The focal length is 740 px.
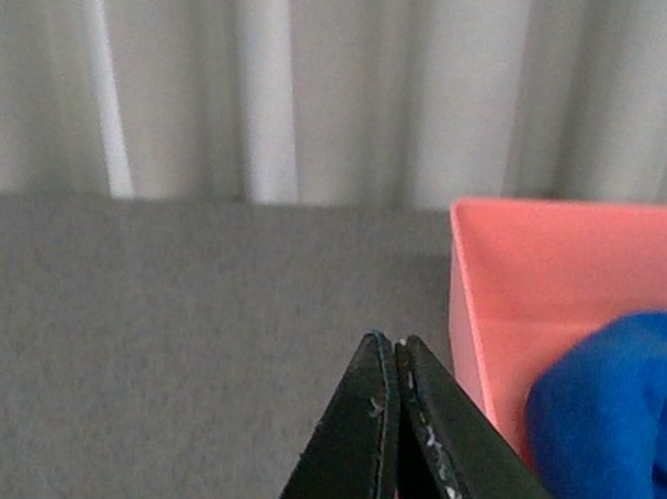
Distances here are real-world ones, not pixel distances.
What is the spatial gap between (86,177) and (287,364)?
1.137 feet

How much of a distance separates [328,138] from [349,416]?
60.8cm

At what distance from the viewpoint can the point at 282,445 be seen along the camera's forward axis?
1.539 ft

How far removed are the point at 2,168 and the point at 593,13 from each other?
1.876 ft

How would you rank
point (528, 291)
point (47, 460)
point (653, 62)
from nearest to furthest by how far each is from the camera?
point (47, 460), point (528, 291), point (653, 62)

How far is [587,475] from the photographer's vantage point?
377mm

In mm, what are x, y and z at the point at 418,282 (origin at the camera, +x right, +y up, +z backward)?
(68, -26, -608)

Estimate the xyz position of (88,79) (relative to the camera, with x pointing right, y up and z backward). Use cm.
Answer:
(-22.8, 15.9, -67.2)

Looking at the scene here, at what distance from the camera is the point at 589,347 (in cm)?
44.6

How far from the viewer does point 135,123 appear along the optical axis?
2.193ft

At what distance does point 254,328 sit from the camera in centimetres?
55.9

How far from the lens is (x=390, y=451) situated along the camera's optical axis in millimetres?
80

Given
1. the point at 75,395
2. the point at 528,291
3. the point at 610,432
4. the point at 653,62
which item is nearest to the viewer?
the point at 610,432

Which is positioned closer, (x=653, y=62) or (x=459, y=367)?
(x=459, y=367)

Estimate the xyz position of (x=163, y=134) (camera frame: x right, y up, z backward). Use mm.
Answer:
(-161, 108, -689)

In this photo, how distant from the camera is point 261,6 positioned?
0.602 metres

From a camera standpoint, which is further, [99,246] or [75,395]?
[99,246]

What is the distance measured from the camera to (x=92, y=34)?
0.621 metres

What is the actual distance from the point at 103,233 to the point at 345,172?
23.1cm

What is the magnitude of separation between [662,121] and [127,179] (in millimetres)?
484

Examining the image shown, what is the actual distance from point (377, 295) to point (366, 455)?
516 mm

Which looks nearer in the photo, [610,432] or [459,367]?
[610,432]

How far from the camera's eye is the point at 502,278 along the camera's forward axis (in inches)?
21.50
